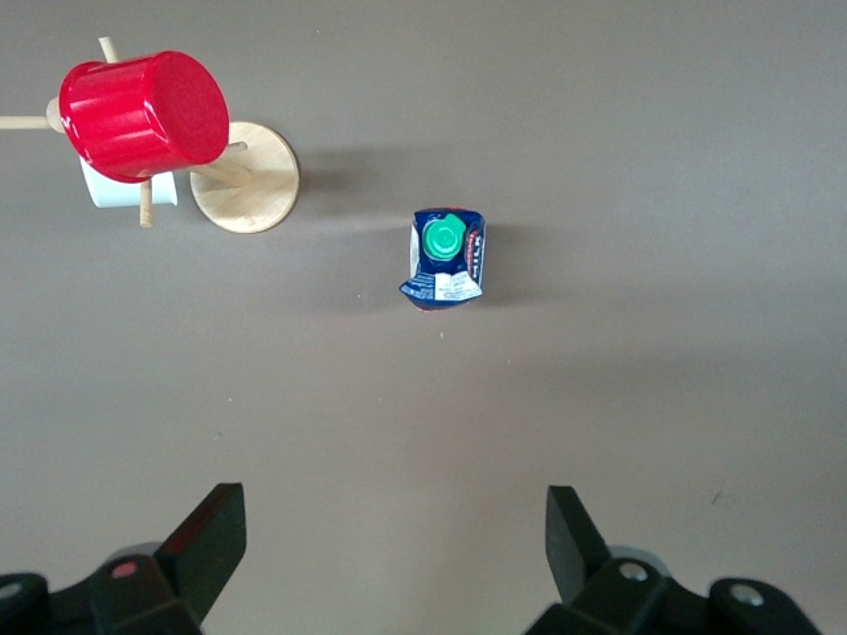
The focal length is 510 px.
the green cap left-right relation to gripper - right
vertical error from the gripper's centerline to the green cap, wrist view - up: 112 mm
